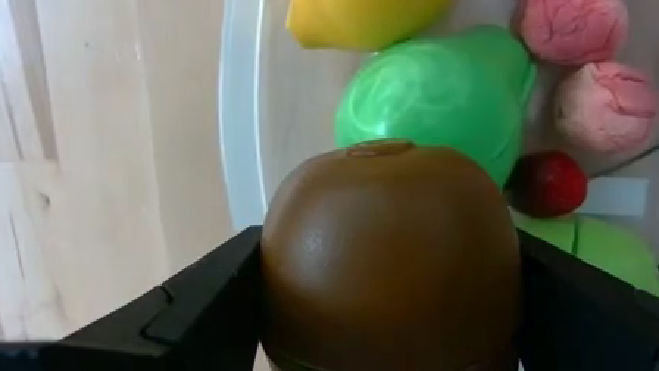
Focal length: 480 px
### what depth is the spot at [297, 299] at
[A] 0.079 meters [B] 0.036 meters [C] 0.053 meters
A

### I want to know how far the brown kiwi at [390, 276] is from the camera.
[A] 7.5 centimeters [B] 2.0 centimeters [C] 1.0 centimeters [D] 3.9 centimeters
A

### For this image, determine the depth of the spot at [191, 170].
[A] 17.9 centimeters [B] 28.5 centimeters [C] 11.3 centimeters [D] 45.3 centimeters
A

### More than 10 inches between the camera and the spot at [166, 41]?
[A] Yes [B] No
B

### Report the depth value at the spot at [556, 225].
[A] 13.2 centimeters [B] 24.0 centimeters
A

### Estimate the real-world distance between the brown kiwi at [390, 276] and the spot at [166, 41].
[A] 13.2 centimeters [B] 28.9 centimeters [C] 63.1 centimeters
A

